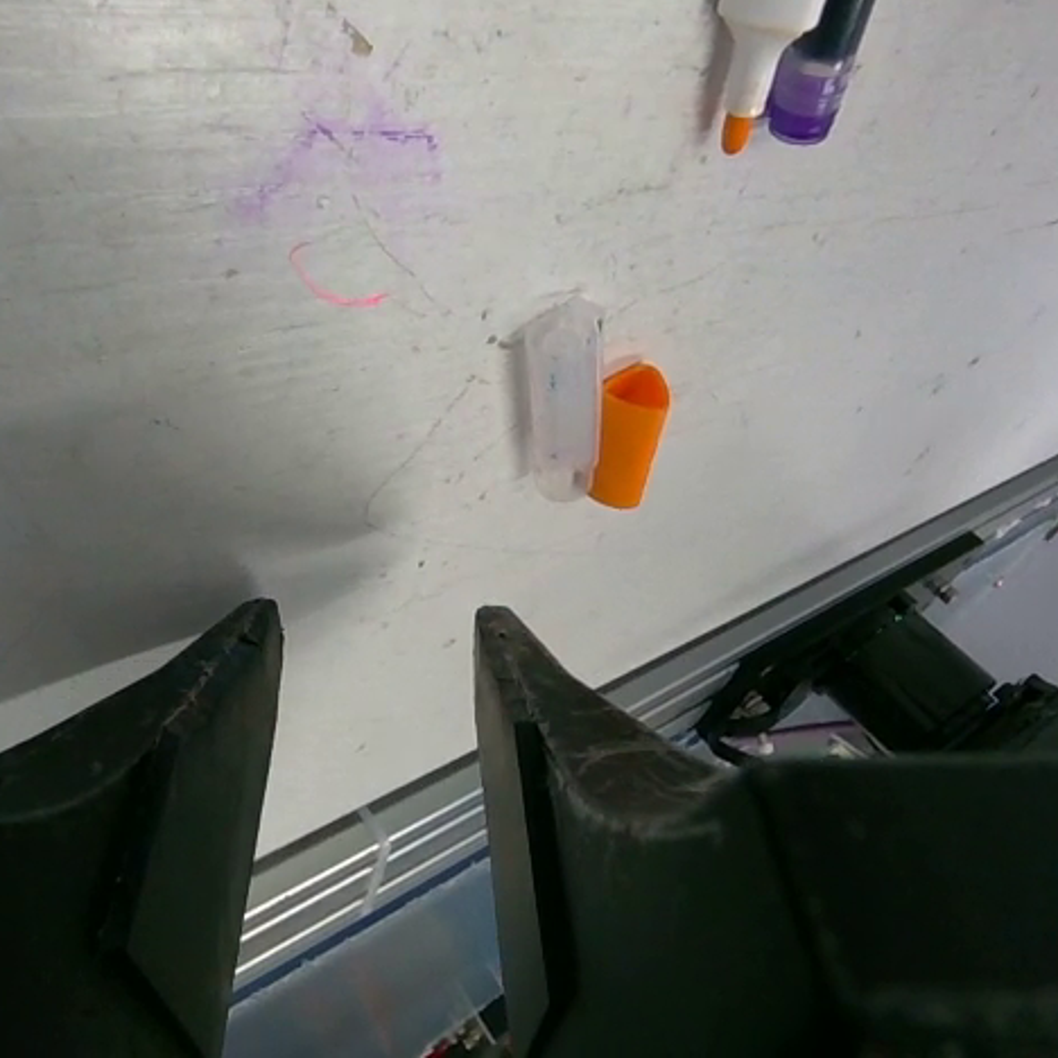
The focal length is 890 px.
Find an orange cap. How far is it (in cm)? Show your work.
Pixel: (636, 392)
Endpoints: (600, 431), (658, 439)
Size in the image = sqrt((658 - 600)**2 + (439 - 431)**2) = 59 px
Actual size ~ 1.1 cm
Distance = focal length * actual size / size in the image = 890 * 1.1 / 59 = 16.6 cm
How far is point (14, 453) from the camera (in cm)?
10.5
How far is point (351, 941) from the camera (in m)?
0.344
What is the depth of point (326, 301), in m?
0.116
